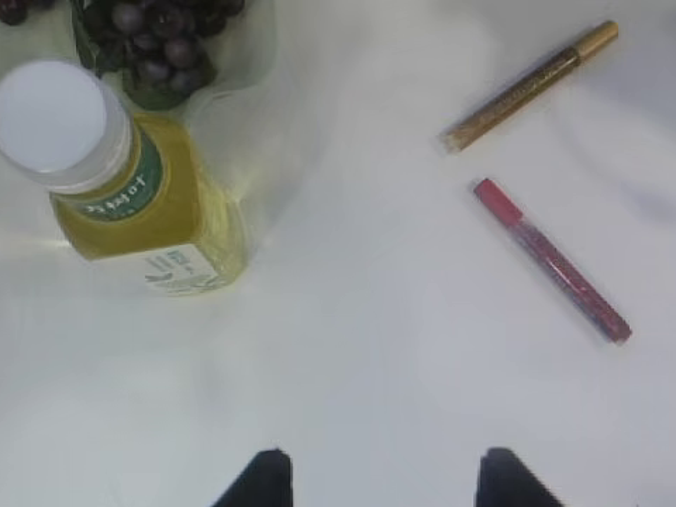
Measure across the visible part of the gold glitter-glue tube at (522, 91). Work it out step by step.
Physical span: about 13.0 cm
Opposite edges: (447, 145), (617, 25)
Span in pixels = sqrt((617 - 447)^2 + (145 - 25)^2) = 208 px
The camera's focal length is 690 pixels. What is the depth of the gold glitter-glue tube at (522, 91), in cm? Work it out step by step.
Distance from the camera = focal length * physical span / span in pixels = 690 * 13.0 / 208 = 43.1 cm
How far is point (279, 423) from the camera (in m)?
0.417
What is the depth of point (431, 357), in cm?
42.3
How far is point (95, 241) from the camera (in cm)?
28.8
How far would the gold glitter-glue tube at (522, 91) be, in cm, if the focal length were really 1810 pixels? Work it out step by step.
Distance from the camera = focal length * physical span / span in pixels = 1810 * 13.0 / 208 = 113.1 cm
